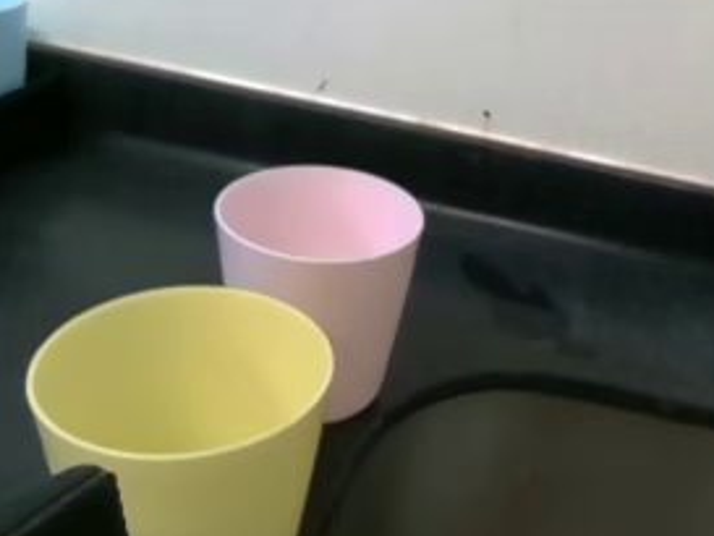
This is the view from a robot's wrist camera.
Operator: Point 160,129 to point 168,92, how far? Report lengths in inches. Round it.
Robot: 1 inch
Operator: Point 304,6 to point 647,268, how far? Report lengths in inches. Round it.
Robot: 10 inches
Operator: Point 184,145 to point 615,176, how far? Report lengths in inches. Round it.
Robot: 10 inches
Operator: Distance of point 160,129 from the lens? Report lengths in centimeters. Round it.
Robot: 55 centimeters
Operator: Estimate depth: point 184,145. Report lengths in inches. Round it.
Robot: 22 inches
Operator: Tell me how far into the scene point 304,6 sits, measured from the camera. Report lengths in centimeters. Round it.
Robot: 51 centimeters
